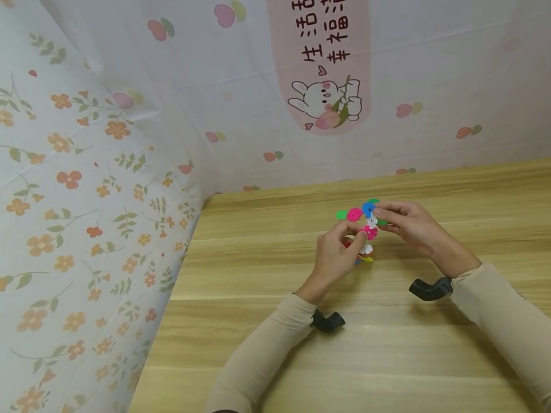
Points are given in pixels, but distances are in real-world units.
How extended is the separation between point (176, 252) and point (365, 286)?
459mm

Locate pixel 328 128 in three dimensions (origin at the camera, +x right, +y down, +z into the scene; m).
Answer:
(0.119, -0.194, 0.600)

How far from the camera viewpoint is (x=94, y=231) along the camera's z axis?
511 millimetres

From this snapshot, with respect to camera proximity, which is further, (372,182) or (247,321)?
(372,182)

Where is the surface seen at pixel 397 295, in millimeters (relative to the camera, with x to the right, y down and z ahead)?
(229, 185, 490)

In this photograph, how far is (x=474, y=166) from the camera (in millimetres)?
632

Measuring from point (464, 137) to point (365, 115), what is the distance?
24.0 cm

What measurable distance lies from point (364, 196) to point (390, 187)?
7.3 cm

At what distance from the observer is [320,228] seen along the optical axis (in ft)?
2.208

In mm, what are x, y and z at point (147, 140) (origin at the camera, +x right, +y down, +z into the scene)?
(-264, -152, 580)

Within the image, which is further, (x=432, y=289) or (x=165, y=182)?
(x=165, y=182)

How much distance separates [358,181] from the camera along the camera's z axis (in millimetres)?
720

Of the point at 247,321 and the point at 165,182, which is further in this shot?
the point at 165,182

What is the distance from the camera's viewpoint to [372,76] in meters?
0.483

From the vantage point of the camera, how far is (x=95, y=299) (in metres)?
0.506

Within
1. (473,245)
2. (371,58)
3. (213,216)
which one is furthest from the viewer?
(213,216)

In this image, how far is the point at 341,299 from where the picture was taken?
0.511 metres

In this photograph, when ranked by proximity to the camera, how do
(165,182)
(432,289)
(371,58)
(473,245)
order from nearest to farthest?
(432,289)
(371,58)
(473,245)
(165,182)

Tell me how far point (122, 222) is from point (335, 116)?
1.632 ft

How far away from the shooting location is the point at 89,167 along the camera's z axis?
0.502m

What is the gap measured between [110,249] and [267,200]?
1.275 ft

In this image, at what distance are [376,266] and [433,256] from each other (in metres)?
0.151

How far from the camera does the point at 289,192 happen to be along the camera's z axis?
2.518 ft
